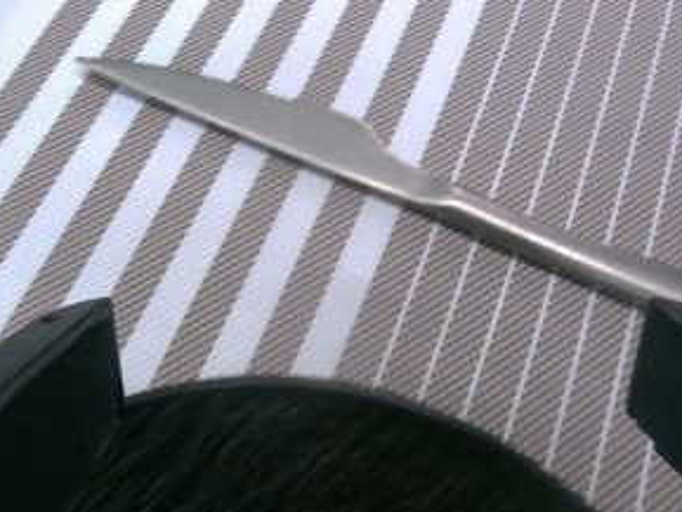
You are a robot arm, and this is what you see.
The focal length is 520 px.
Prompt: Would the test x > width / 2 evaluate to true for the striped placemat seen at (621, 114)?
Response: Yes

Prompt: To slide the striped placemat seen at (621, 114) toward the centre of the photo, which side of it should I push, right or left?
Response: Right

